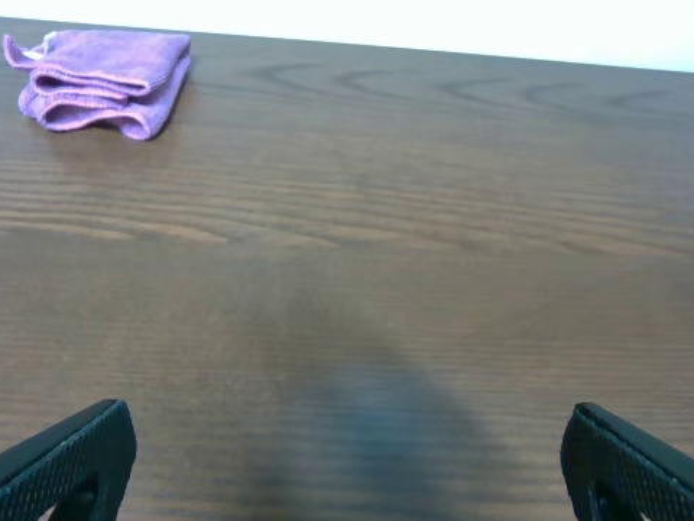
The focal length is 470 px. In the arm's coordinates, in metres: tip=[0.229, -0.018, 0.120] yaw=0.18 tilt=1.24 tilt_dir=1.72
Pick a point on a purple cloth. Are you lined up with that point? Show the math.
Purple cloth: pixel (107, 74)
Spot straight below the gripper: below the image
Offset right in the image: about -0.181 m
Offset up in the image: about 0.318 m
Image right, in the arm's axes = (cos(yaw), sin(yaw)) = (cos(0.18), sin(0.18)) = (0.984, 0.179)
Image up, in the arm's axes = (-sin(yaw), cos(yaw)) = (-0.179, 0.984)
Move = offset right * image right + offset up * image up = -0.181 * (0.984, 0.179) + 0.318 * (-0.179, 0.984) = (-0.235, 0.281) m
Target = tip + move = (0.229, -0.018) + (-0.235, 0.281) = (-0.006, 0.263) m
Length of the move = sqrt((-0.235)^2 + 0.281^2) = 0.366 m
Lined up (within 0.02 m)? 0.366 >= 0.02, so no
